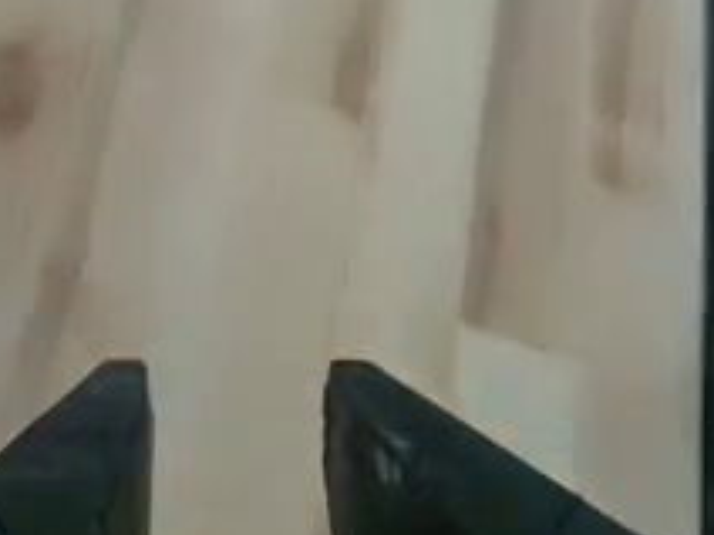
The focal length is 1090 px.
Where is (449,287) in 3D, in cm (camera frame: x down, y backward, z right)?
(0.6, -36.5, 2.8)

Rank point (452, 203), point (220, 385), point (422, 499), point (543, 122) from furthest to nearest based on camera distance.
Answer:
point (543, 122)
point (452, 203)
point (220, 385)
point (422, 499)

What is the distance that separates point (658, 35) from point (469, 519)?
0.407m

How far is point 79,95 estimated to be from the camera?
323mm

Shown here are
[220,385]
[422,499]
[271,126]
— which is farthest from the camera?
[271,126]

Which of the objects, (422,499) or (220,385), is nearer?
(422,499)

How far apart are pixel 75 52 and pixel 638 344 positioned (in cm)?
21.2

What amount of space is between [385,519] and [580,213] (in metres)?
0.325

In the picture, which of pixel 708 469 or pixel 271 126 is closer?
pixel 271 126

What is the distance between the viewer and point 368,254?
35.5 cm

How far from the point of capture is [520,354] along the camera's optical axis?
14.56 inches

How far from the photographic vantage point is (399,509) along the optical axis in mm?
84

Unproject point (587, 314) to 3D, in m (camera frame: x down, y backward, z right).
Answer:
(0.015, -0.388, 0.075)

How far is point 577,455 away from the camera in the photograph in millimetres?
367

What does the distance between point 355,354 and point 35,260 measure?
0.102 metres

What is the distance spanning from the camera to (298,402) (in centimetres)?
32.6

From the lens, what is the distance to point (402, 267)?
359 millimetres

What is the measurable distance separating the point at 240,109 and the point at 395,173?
5.7cm

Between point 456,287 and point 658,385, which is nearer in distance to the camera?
point 456,287

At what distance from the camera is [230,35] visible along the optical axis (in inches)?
14.04

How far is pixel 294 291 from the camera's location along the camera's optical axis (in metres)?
0.337

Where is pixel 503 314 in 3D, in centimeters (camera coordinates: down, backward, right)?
(1.5, -37.1, 4.6)

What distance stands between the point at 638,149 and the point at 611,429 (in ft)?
0.360
